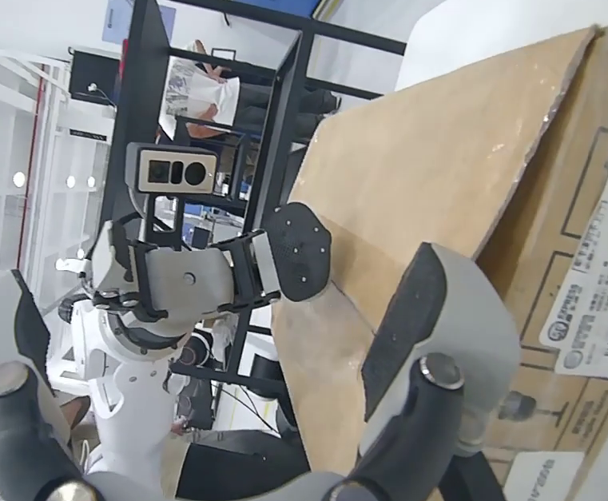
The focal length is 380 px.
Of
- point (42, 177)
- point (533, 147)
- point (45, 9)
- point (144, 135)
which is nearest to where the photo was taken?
point (533, 147)

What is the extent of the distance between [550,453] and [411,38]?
640mm

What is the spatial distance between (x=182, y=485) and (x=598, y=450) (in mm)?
812

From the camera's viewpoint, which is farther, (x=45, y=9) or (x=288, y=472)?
(x=45, y=9)

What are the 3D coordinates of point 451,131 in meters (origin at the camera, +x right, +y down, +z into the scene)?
(0.061, -0.050, 0.171)

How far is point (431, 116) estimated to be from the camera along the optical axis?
0.191 metres

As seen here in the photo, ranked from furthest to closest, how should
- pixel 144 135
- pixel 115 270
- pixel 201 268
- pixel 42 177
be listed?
1. pixel 42 177
2. pixel 144 135
3. pixel 201 268
4. pixel 115 270

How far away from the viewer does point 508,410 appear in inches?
5.85

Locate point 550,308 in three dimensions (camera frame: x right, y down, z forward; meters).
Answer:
(0.079, 0.019, 0.140)

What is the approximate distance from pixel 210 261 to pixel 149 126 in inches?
30.60

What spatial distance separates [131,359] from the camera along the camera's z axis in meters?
0.307

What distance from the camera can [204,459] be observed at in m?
0.828

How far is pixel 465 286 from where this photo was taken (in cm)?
9.1

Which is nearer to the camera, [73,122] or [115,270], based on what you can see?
[115,270]

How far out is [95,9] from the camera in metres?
3.040

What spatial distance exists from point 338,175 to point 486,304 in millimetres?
223

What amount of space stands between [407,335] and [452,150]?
0.105 meters

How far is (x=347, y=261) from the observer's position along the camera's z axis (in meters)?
0.241

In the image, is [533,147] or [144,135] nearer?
[533,147]

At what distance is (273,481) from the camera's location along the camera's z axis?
867 millimetres

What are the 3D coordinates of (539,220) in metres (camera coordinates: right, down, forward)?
(0.072, -0.009, 0.132)

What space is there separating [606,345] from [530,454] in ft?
0.155

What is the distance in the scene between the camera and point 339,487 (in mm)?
62
